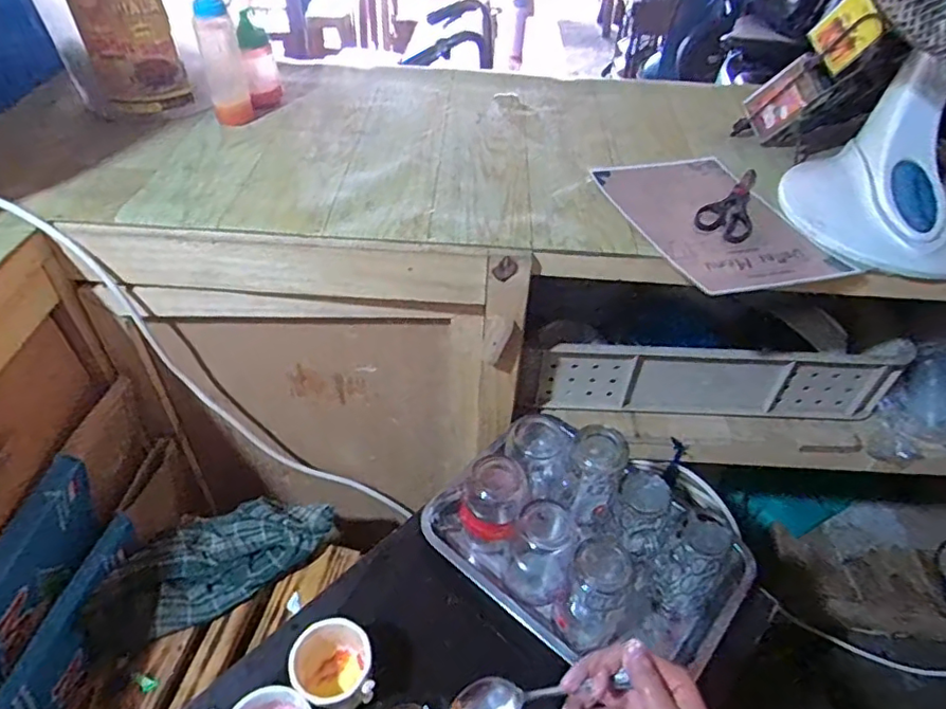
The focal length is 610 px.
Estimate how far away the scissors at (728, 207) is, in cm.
81.0
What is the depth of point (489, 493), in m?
0.691
